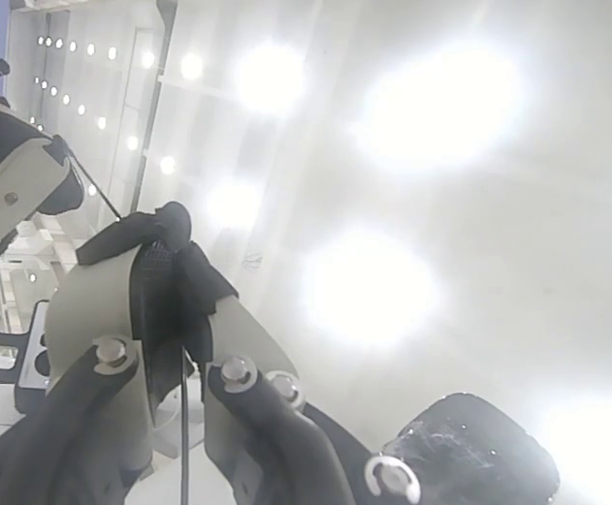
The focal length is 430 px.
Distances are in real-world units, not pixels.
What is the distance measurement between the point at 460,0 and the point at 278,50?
1832 millimetres

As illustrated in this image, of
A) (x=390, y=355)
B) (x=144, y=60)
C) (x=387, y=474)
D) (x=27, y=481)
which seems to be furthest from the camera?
(x=144, y=60)

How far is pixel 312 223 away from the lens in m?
4.836

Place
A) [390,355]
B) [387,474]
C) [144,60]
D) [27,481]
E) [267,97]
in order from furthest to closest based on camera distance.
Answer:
[144,60] > [267,97] > [390,355] > [387,474] > [27,481]

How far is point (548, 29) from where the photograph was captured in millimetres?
3707

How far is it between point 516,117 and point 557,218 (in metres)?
0.801

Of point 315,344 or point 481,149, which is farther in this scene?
point 315,344

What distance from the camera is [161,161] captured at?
19.957ft

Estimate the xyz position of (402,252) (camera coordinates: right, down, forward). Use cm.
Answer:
(76.4, 0.6, 426.1)

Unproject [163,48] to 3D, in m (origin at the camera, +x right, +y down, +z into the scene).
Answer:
(-2.117, -2.978, 6.028)

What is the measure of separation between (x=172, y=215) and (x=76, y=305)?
0.036 metres

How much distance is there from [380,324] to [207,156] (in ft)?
9.702

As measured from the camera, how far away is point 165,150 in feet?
19.799

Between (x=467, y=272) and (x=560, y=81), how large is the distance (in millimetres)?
1452

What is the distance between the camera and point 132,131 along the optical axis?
6272 millimetres

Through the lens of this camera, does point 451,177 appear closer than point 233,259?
Yes

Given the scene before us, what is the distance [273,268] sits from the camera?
16.704 ft

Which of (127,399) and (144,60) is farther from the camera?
(144,60)

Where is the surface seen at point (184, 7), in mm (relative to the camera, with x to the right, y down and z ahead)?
(-1738, -3424, 5853)

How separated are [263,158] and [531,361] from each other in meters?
3.142

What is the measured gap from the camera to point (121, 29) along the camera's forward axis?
20.946 ft

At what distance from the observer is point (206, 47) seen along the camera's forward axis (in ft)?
18.379

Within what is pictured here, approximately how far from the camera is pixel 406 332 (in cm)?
421.5
